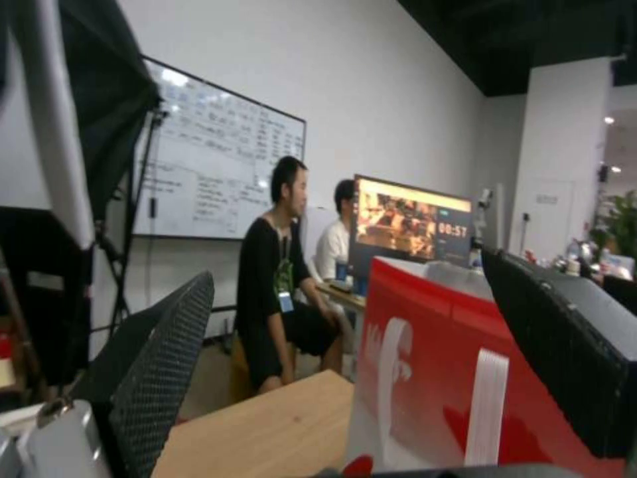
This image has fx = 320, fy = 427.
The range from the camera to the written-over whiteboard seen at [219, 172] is 250 centimeters.
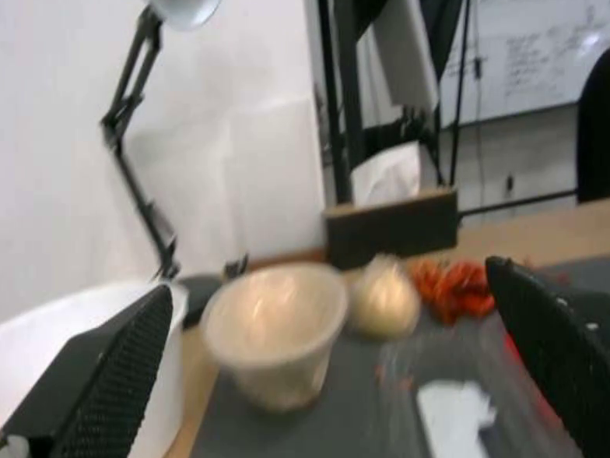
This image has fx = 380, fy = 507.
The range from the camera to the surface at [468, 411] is 31 centimeters.
